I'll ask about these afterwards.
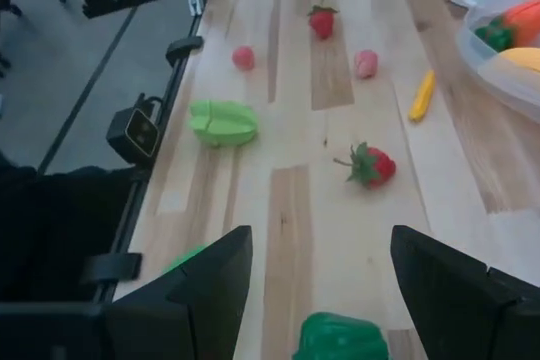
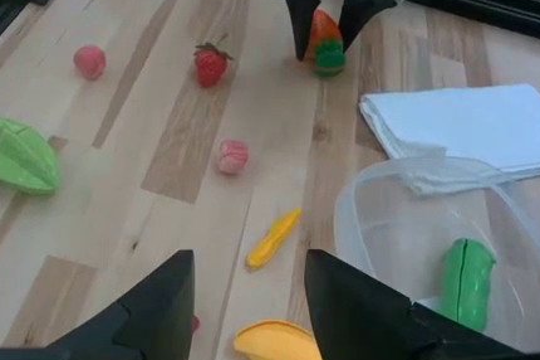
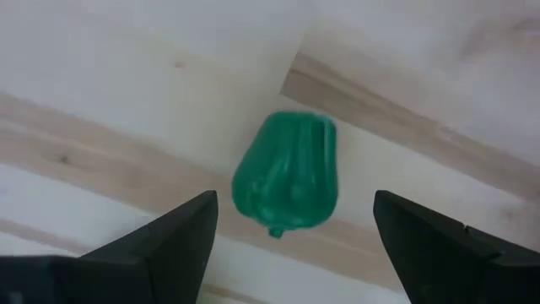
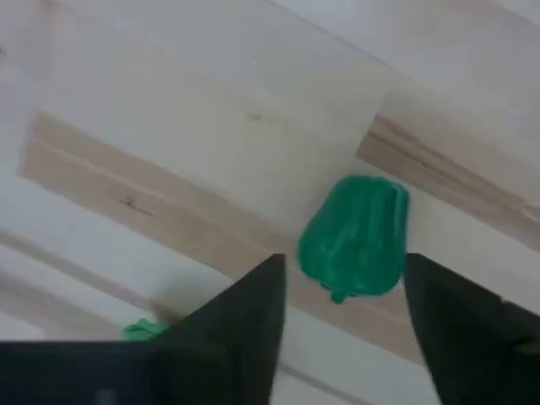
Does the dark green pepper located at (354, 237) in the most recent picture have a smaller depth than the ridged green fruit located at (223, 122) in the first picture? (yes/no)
yes
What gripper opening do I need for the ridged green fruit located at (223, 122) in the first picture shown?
approximately 4.6 cm
